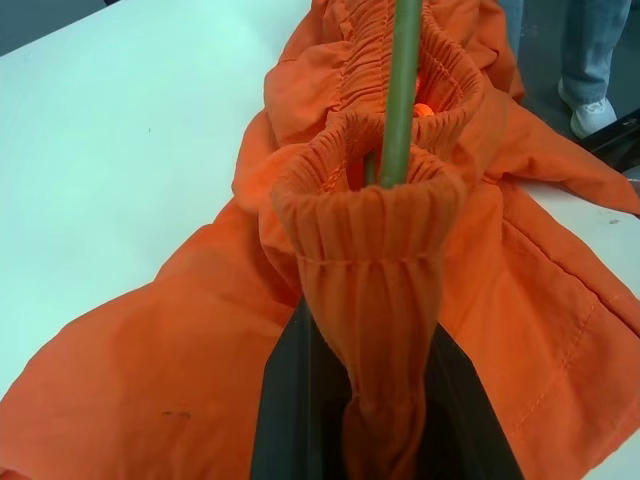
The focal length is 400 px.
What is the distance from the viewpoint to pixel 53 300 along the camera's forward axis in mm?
227

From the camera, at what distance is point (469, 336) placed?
0.131 metres

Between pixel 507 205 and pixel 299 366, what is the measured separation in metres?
0.140

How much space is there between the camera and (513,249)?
15.4cm

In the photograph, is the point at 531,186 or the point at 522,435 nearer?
the point at 522,435

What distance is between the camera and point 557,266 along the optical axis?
14.4 centimetres

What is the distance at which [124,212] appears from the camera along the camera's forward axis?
0.825 feet

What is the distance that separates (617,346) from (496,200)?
65mm

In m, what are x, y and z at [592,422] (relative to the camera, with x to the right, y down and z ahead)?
(0.081, 0.055, 0.116)

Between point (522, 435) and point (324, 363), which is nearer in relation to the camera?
point (324, 363)

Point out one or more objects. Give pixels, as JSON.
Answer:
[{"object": "wire", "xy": [402, 89]}, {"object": "bunched fabric", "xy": [369, 240]}]

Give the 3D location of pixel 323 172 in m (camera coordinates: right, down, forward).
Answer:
(0.000, -0.013, 0.074)

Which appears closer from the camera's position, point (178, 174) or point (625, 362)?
point (625, 362)

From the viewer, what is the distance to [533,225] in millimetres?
159

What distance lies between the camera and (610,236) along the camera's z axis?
159 mm

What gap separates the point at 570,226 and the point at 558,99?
3.441ft

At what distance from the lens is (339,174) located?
0.247 ft

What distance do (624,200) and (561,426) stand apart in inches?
4.04
